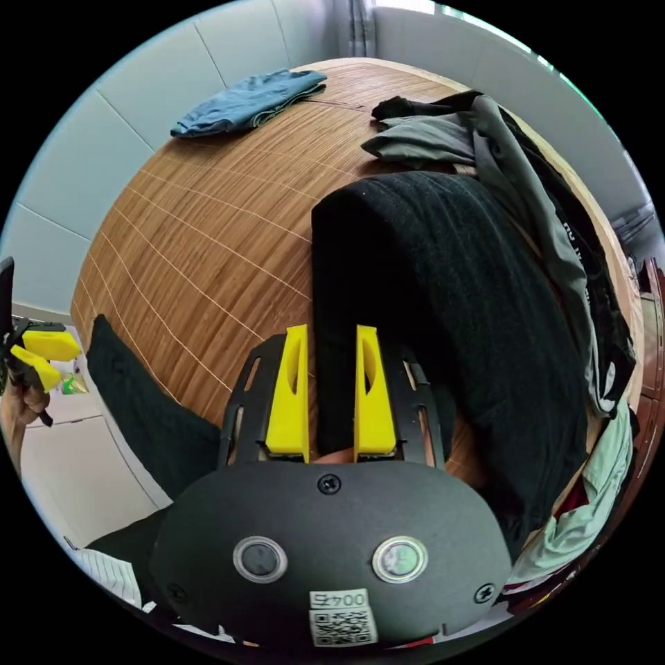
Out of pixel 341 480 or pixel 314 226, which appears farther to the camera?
pixel 314 226

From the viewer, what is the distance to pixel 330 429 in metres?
0.16

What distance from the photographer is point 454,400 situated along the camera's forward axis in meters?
0.15

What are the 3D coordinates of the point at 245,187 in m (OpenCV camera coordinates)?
(-0.120, -0.204, 0.199)

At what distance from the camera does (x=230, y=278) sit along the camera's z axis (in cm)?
18.8

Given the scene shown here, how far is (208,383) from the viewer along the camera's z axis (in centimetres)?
18.1

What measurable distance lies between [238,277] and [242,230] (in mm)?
63

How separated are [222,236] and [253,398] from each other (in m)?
0.22

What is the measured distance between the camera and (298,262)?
0.609 feet

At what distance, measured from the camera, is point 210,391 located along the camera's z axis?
18.0 cm

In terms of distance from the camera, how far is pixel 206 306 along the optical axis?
0.19m

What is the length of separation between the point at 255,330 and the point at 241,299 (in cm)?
3.7

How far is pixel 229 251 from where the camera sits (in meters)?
0.19

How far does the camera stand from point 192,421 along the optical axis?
165 millimetres

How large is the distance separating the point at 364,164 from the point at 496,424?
0.34 metres

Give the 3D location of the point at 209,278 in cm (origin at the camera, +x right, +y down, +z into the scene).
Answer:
(-14.4, -6.8, 19.0)

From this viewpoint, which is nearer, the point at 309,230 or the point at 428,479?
the point at 428,479

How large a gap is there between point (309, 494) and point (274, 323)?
0.520ft

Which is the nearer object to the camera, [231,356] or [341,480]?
[341,480]

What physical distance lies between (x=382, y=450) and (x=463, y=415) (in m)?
0.16

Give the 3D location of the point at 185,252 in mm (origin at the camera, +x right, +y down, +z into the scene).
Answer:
(-197, -112, 196)
